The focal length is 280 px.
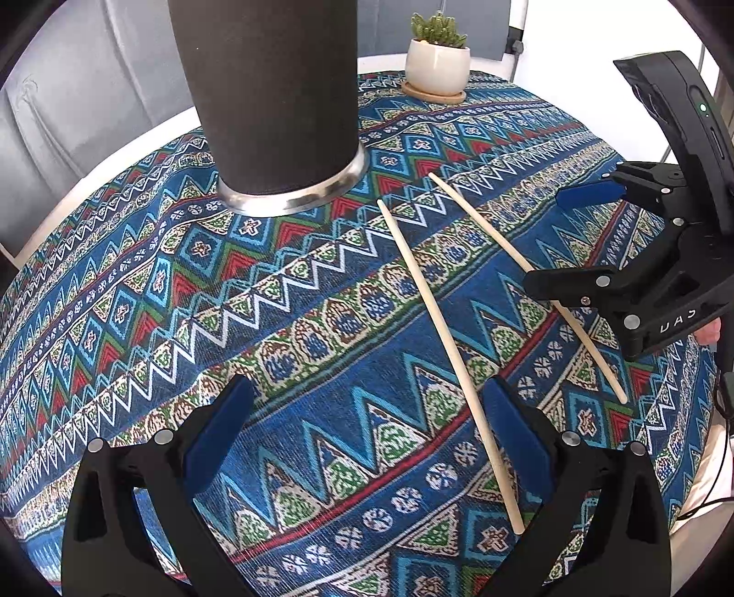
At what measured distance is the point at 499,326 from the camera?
131mm

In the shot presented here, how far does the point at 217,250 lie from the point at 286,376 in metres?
0.092

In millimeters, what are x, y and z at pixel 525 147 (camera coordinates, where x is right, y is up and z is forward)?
(164, 156, 226)

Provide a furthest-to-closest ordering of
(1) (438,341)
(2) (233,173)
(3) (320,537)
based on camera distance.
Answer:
(2) (233,173), (1) (438,341), (3) (320,537)

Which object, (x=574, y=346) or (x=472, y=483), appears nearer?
(x=472, y=483)

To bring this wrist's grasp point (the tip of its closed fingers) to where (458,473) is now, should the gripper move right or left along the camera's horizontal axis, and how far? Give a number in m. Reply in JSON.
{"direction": "right", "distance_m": 0.039}

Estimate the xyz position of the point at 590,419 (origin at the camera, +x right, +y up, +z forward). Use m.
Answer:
(0.118, -0.063, 0.103)

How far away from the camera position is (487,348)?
0.411ft

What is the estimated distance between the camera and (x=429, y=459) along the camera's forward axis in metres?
0.101

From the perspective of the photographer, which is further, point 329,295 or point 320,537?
point 329,295

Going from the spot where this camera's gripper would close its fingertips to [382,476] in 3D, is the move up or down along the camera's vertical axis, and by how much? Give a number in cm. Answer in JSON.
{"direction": "down", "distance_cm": 3.7}

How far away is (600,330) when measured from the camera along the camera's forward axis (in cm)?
12.8

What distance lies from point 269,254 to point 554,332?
165 mm

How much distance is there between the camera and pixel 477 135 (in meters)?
0.225

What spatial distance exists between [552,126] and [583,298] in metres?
0.332

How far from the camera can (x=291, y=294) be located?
0.139 m

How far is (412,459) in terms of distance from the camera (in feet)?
0.334

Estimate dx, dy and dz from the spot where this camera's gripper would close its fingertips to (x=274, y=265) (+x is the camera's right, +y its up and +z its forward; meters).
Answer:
(-0.050, 0.054, 0.017)

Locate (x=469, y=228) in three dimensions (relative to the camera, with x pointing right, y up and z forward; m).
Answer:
(0.064, 0.044, 0.163)

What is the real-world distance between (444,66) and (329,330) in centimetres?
31.3

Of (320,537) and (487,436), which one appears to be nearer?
(320,537)

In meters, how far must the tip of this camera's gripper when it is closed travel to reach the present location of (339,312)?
0.031

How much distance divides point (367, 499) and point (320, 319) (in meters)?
0.084

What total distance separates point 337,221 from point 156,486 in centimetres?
15.6

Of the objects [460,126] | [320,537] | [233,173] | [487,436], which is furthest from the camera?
[460,126]

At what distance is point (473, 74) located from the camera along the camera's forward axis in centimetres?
36.3

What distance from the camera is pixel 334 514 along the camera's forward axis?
89 millimetres
